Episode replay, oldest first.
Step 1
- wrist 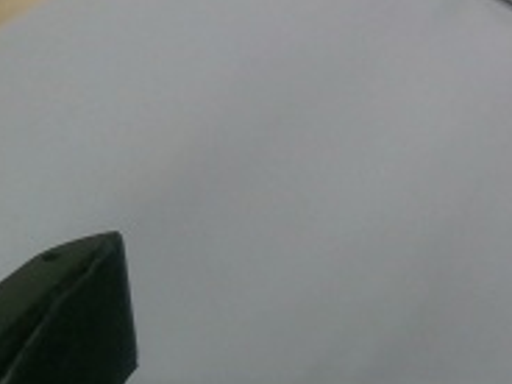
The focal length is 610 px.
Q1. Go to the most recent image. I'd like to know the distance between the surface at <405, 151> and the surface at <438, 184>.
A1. Roughly 1.8 cm

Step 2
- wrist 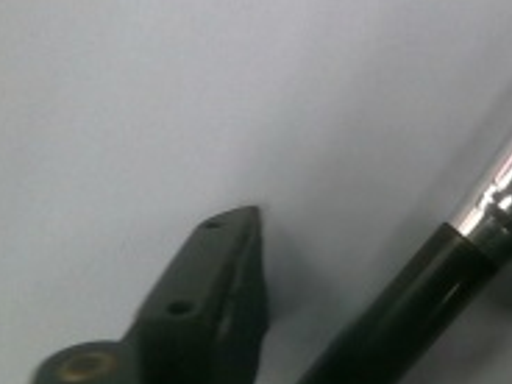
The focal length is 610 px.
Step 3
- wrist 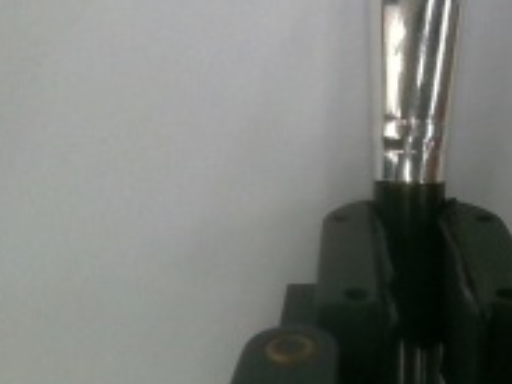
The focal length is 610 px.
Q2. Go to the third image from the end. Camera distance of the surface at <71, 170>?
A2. Roughly 23.3 cm

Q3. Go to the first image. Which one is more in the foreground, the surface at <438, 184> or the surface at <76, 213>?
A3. The surface at <438, 184>

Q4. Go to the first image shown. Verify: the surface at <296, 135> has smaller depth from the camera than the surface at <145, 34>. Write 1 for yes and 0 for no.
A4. 1

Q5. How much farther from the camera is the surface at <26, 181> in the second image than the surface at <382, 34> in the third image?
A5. 2.4 cm

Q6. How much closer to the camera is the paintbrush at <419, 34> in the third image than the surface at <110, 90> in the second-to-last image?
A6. 2.2 cm

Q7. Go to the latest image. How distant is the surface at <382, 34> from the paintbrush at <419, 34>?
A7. Roughly 0.5 cm

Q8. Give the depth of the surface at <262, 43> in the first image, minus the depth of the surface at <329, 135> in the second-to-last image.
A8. 14.0 cm

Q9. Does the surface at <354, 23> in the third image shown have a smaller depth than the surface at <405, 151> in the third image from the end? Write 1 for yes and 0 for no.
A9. 1

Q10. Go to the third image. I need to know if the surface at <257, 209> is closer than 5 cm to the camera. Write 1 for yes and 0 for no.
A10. 0

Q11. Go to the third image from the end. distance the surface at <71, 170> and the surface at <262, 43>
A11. Roughly 8.7 cm

